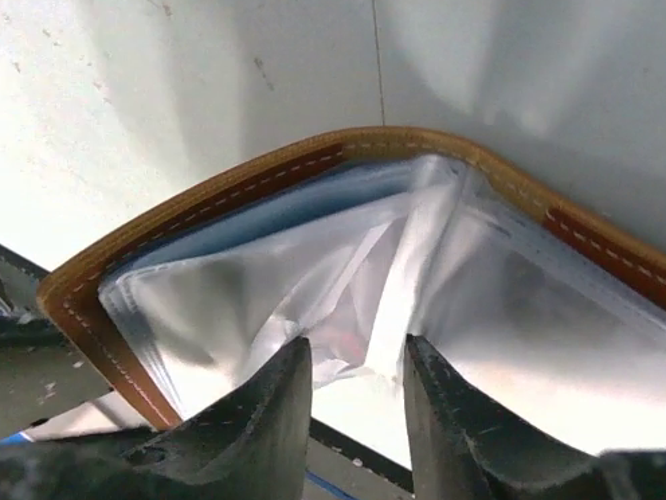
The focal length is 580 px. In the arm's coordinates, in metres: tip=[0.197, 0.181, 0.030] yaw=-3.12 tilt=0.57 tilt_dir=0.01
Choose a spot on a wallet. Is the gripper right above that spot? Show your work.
Wallet: at (375, 235)
Going straight down, the gripper lands at: (361, 337)
Error right in the picture ≈ 0.001 m
Error up in the picture ≈ 0.035 m
Picture right, in the arm's axes = (cos(yaw), sin(yaw)) = (cos(-3.12), sin(-3.12)) = (-1.000, -0.022)
Picture up, in the arm's axes = (-sin(yaw), cos(yaw)) = (0.022, -1.000)
Move = error right × picture right + error up × picture up = 0.001 × (-1.000, -0.022) + 0.035 × (0.022, -1.000) = (0.000, -0.035) m
New position = tip + move = (0.197, 0.181) + (0.000, -0.035) = (0.197, 0.146) m
Distance to move = √(0.000² + (-0.035)²) = 0.035 m
Lined up (within 0.02 m)? 0.035 ≥ 0.02, so no
